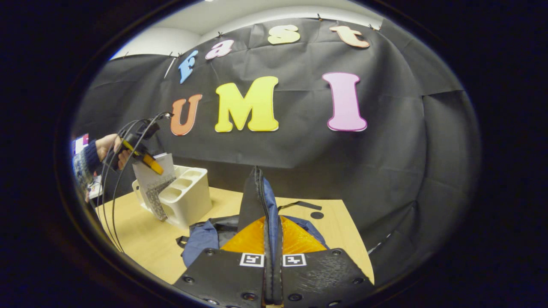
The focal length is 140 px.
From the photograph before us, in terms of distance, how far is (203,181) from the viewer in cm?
48.3

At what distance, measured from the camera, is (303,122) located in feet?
1.810

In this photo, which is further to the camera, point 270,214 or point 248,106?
point 248,106

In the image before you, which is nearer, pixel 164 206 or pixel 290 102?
pixel 164 206

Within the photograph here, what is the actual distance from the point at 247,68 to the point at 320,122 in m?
0.529

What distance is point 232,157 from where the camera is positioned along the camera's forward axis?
66.6 cm

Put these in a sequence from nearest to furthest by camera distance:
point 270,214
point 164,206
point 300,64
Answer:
point 270,214
point 164,206
point 300,64

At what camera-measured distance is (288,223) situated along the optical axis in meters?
0.121

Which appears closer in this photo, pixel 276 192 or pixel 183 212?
pixel 183 212

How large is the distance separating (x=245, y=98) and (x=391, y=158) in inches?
29.83

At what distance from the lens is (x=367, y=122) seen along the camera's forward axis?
449 millimetres

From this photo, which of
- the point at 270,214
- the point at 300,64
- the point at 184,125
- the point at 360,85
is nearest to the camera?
the point at 270,214

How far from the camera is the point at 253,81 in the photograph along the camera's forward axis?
59.1cm

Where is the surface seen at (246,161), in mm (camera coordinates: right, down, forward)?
(-139, 25, 650)

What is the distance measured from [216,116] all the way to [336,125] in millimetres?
600

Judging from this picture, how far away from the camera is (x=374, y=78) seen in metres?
0.384

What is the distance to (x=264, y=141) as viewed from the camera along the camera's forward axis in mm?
616

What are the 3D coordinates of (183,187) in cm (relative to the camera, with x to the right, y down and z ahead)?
(-34.8, 12.8, 42.1)

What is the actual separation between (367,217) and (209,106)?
1109 millimetres

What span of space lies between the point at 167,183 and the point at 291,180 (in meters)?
0.547

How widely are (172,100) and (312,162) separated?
1.144 metres

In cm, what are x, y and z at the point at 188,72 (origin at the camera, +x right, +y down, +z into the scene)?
(-70.0, -77.7, 70.3)

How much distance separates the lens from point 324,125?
52.0cm
